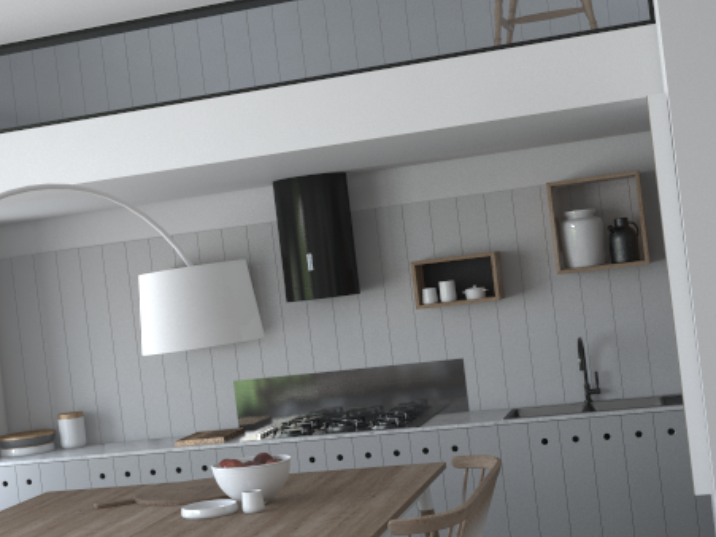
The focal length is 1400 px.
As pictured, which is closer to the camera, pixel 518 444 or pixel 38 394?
pixel 518 444

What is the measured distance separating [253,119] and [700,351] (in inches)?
105

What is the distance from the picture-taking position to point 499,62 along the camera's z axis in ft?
19.5

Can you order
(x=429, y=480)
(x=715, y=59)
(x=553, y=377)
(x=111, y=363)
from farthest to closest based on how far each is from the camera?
(x=111, y=363) > (x=553, y=377) > (x=429, y=480) > (x=715, y=59)

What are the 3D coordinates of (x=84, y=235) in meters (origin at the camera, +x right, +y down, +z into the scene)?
(-1.65, -0.20, 8.38)

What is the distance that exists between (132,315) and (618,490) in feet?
9.81

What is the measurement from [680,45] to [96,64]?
315cm

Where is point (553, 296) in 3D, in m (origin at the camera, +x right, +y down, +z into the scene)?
(1.05, 0.15, 7.80)

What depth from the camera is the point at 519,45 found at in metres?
5.92

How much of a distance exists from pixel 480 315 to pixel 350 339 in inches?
29.4

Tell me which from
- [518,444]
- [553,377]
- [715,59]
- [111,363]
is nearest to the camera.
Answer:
[715,59]

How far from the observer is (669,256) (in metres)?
4.38

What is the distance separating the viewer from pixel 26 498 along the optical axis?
7.87 m

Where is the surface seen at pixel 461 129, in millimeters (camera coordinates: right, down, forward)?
(436, -600, 6167)

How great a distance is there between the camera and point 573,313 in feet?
25.5

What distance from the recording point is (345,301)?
804cm

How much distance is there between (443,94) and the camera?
5.99 meters

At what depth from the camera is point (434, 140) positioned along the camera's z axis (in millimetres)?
6543

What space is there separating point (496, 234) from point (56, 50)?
2711 mm

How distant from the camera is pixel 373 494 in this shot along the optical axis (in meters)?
5.32

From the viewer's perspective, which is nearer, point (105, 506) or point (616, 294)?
point (105, 506)

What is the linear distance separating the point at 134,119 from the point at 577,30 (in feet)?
6.42

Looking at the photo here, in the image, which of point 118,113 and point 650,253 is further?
point 650,253
